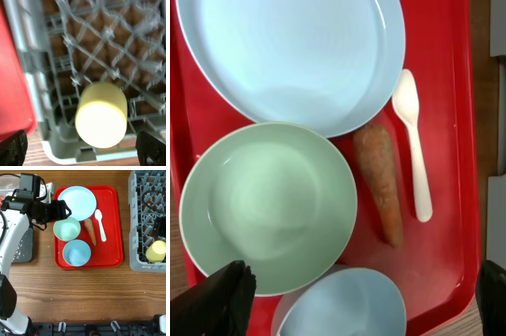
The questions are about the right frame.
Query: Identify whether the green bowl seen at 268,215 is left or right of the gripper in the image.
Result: Left.
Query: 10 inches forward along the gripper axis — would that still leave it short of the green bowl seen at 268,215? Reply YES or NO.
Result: NO.
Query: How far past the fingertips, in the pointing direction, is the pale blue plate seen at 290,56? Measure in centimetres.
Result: 19.4 centimetres.
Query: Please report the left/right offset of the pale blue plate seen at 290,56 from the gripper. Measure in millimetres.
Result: 61 millimetres to the left.
